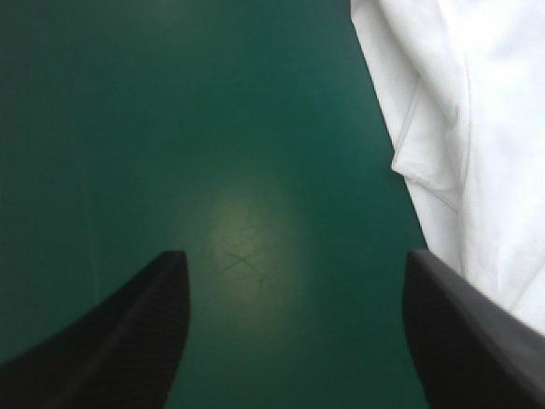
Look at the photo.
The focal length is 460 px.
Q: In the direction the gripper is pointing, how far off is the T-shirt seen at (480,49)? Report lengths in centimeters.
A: 15.3 centimeters
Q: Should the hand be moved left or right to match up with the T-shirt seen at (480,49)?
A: right
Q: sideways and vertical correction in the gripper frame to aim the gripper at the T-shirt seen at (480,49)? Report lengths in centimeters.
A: right: 10.0 centimeters, then up: 4.0 centimeters
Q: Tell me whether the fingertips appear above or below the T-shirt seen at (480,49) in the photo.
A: below
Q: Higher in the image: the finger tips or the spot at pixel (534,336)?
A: the finger tips
